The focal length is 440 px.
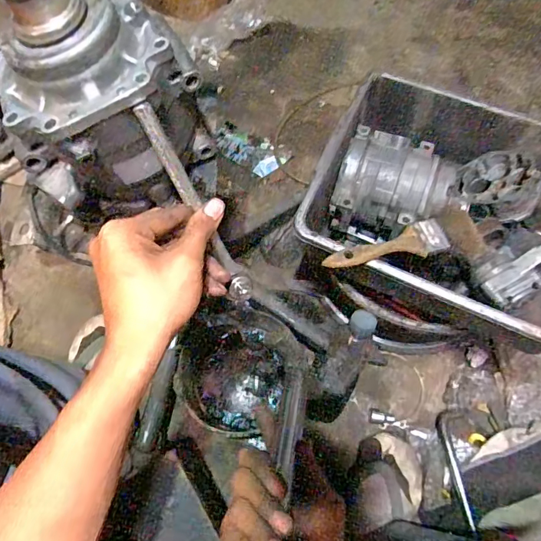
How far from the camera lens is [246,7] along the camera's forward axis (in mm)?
1005

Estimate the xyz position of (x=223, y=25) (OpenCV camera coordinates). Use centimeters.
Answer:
(-10.8, -56.5, 101.2)

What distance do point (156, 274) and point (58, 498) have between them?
152mm

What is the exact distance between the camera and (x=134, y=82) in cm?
28.6

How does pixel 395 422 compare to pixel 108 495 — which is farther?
pixel 395 422

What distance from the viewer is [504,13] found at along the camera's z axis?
1.007 meters

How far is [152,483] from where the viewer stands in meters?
0.510

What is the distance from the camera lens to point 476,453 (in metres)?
0.677

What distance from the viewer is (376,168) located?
1.864 ft

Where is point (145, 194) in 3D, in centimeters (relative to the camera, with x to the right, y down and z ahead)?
(-10.5, -6.4, 37.1)

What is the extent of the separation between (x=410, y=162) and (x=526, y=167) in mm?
181

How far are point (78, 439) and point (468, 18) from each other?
1.157m

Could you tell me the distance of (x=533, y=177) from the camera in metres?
0.594

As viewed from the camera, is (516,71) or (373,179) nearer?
(373,179)

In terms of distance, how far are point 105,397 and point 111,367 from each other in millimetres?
20

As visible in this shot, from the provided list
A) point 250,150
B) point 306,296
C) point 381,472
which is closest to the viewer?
point 381,472

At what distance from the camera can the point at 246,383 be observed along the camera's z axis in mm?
728

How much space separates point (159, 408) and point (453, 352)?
0.490 meters

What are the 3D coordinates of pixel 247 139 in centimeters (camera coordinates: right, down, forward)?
(-4.8, -27.5, 92.3)

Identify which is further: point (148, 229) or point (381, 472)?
point (381, 472)

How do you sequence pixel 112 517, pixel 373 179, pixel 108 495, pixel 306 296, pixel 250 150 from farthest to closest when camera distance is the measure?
1. pixel 250 150
2. pixel 306 296
3. pixel 373 179
4. pixel 112 517
5. pixel 108 495

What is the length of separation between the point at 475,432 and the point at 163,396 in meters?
0.492

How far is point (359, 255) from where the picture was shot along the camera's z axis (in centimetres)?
51.0
